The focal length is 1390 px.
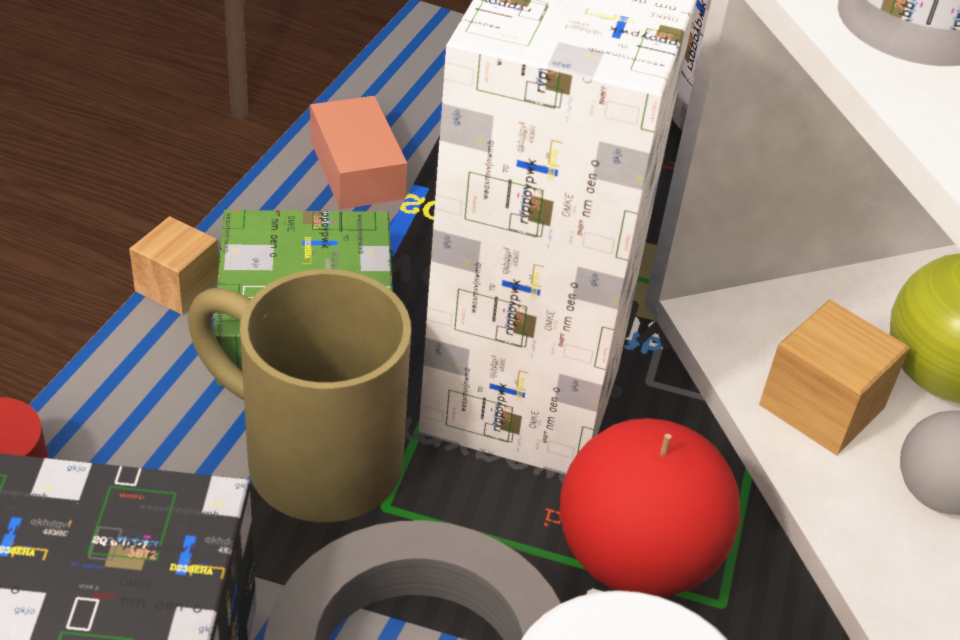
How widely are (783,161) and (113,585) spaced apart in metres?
0.346

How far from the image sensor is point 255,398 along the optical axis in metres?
0.532

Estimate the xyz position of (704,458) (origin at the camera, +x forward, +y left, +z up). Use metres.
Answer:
(0.525, -0.085, -0.052)

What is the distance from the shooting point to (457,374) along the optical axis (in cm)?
57.1

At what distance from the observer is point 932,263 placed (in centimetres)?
61.3

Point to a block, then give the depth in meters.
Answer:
(358, 152), 0.707 meters

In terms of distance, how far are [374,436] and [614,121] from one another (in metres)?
0.160

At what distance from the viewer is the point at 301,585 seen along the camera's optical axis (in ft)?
1.690

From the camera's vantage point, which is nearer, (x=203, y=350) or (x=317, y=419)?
(x=317, y=419)

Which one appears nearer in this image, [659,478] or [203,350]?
[659,478]

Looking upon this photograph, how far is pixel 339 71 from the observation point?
7.629ft

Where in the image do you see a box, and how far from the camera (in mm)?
(543, 215), 502 mm

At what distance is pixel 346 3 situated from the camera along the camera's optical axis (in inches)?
97.56

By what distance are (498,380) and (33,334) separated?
1405mm

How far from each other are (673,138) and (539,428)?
0.259 metres

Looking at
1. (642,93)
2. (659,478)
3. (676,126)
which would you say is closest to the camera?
(642,93)

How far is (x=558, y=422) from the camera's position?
57.3cm

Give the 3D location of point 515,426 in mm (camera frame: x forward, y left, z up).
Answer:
(582, -15, -45)

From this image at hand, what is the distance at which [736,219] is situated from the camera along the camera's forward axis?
638 millimetres
